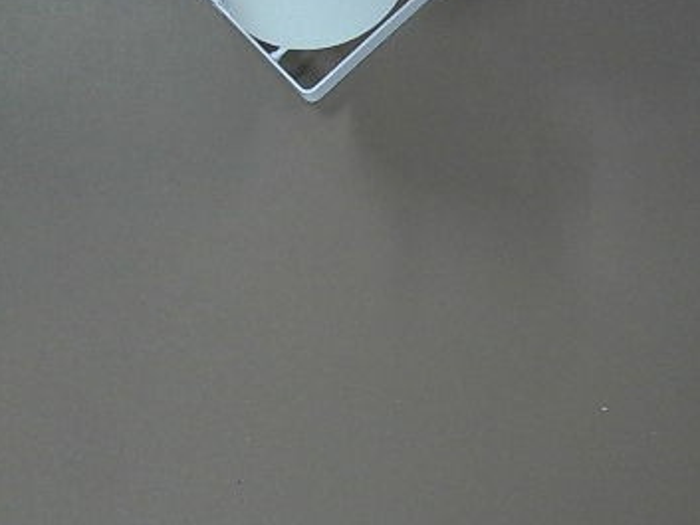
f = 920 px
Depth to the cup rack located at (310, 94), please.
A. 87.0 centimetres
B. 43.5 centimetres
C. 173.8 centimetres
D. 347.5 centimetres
B
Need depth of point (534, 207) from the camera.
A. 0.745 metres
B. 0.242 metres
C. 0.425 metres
C
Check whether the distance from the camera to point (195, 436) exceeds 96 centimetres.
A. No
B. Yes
A
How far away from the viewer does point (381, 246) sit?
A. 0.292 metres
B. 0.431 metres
B
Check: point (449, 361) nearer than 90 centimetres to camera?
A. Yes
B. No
A
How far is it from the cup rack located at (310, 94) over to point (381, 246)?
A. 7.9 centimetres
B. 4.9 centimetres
A
